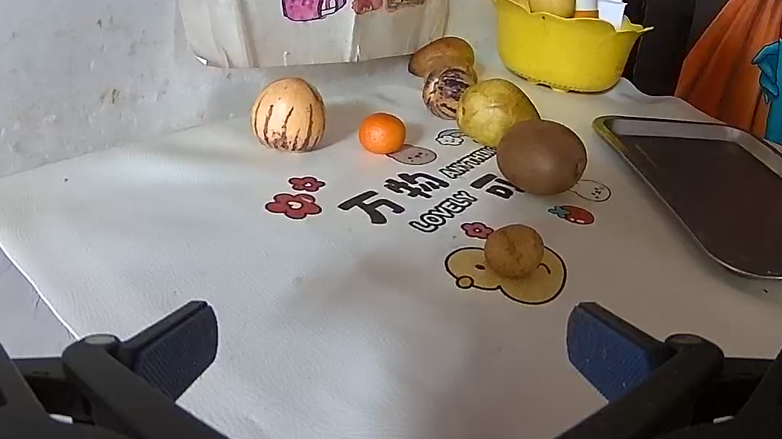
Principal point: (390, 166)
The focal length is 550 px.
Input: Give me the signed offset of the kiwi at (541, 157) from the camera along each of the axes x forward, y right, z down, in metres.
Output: (0.348, 0.098, -0.011)
